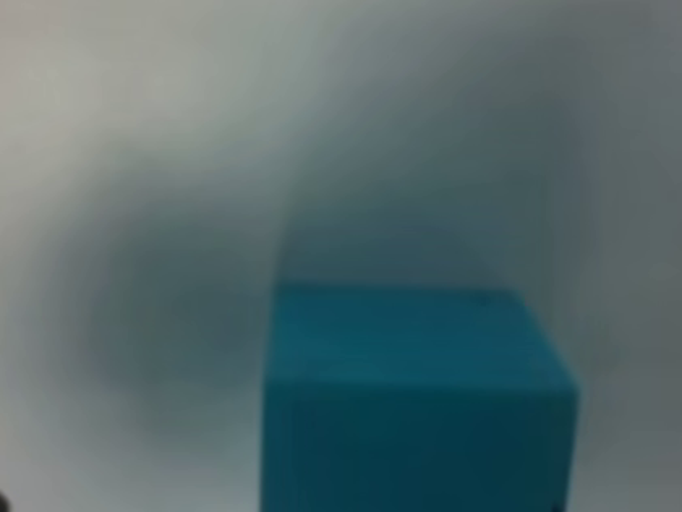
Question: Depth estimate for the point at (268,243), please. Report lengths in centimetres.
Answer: 14.9 centimetres

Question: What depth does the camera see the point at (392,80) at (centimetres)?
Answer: 14.4 centimetres

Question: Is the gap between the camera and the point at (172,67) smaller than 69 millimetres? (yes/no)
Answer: no

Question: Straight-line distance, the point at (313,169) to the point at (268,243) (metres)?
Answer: 0.013 metres

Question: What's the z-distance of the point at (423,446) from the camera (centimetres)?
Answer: 12.0 centimetres

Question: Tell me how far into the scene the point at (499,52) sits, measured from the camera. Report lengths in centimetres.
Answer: 14.3 centimetres

